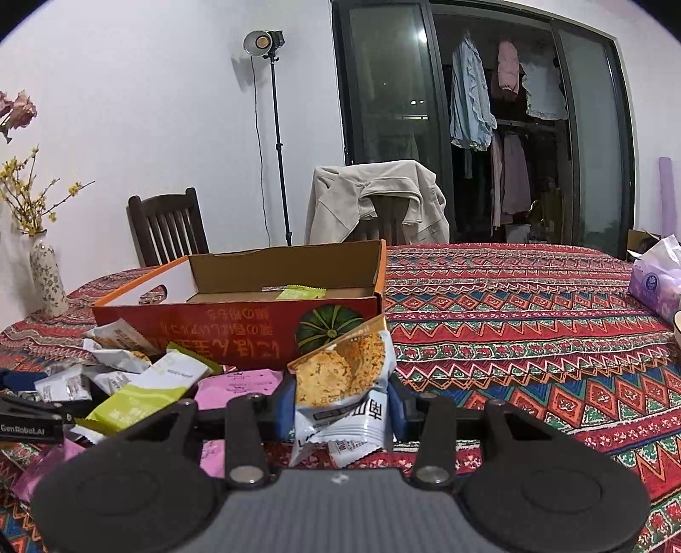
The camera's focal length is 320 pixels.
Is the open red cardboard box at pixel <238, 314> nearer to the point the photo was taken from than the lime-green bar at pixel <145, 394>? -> no
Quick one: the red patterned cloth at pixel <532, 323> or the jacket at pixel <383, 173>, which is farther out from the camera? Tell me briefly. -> The jacket, I'd say.
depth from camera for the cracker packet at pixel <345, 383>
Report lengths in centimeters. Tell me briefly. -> Approximately 12.7 centimetres.
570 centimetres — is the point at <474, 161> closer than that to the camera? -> yes
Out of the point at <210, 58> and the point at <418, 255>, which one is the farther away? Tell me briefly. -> The point at <210, 58>, it's more distant.
